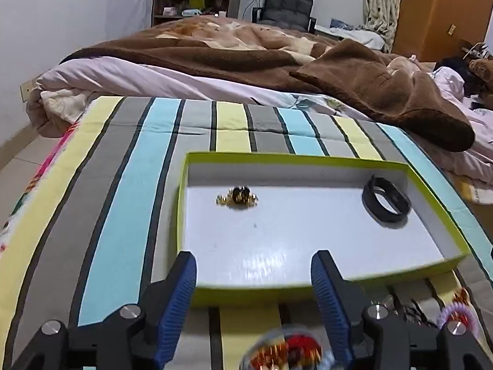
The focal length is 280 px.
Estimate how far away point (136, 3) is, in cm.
175.0
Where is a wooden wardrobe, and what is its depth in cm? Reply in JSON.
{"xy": [450, 2], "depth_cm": 132.2}
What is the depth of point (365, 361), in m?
0.062
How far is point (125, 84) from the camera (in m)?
0.561
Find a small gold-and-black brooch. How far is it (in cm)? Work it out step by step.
Pixel: (239, 197)
Opposite edges: (217, 197), (256, 197)
Apparent size = 256 - 217 = 39 px
True size ≈ 3.9 cm
Depth = focal length × true size / apparent size = 280 × 3.9 / 39 = 28.0 cm
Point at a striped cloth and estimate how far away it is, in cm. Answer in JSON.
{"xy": [90, 236], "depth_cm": 21.2}
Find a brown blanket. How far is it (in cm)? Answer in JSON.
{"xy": [182, 51], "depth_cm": 69.3}
